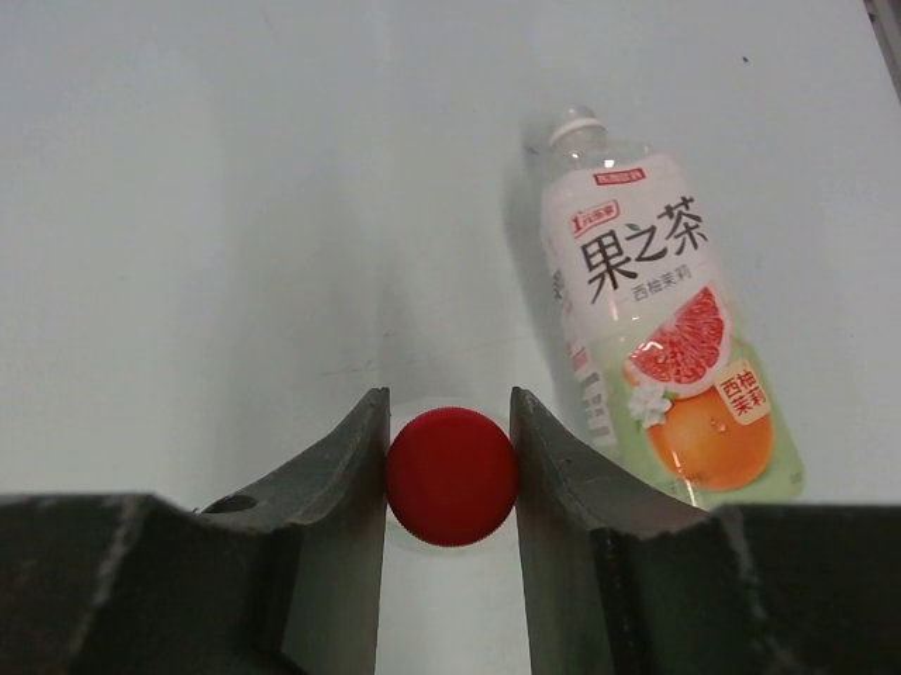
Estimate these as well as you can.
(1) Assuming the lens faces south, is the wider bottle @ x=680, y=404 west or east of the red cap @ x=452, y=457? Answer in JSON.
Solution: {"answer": "west"}
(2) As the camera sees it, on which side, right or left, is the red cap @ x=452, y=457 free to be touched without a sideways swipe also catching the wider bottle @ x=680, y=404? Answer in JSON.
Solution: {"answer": "left"}
